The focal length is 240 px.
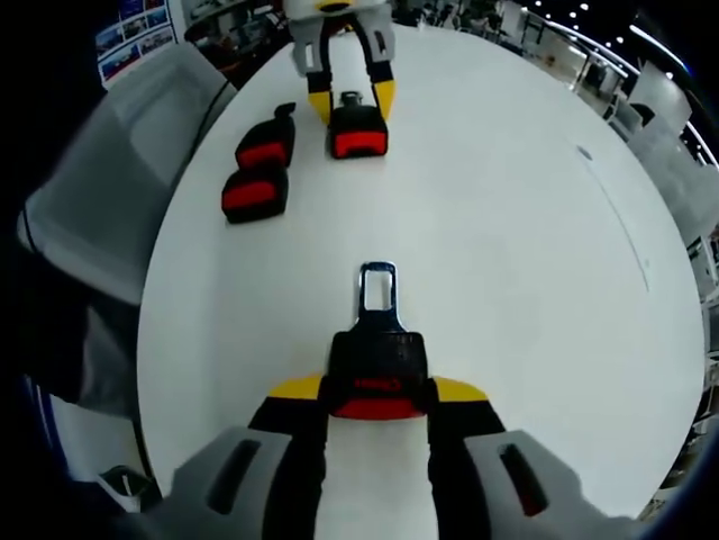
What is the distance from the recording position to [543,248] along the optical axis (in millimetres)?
159

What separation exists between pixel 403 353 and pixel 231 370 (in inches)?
4.31

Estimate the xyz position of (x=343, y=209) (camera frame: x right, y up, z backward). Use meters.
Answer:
(-0.018, 0.049, -0.173)

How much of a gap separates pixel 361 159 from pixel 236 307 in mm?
161

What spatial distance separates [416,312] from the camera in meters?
0.142

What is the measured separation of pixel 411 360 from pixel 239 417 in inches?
4.48

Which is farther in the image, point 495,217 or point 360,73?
point 360,73

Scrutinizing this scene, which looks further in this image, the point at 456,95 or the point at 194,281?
the point at 456,95

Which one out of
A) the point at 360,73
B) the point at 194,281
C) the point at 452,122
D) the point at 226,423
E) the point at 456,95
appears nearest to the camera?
the point at 226,423

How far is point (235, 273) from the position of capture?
155mm

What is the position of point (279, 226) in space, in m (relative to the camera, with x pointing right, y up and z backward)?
(-0.067, 0.037, -0.169)

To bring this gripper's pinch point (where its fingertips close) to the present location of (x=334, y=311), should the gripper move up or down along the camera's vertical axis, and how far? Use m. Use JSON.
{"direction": "up", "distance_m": 0.040}

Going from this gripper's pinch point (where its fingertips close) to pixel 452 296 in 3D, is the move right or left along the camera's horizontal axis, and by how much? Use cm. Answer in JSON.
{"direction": "right", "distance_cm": 5.0}

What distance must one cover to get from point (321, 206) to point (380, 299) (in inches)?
3.38

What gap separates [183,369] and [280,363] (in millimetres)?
84

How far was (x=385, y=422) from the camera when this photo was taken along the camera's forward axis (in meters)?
0.117

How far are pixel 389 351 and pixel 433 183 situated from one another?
0.141 meters

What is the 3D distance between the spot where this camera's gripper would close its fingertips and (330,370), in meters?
0.029

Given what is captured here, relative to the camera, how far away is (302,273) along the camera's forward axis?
153 mm

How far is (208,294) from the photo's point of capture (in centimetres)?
14.9

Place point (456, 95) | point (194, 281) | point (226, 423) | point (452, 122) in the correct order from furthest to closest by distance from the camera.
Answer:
point (456, 95)
point (452, 122)
point (194, 281)
point (226, 423)

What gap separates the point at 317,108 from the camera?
0.187 m

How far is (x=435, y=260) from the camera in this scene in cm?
15.5

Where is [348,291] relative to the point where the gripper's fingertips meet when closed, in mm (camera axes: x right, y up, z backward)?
(-15, 52, -22)

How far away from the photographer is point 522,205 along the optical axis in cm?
17.7

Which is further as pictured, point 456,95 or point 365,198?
point 456,95

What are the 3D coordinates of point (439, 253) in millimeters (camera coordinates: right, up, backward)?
(50, 15, -157)
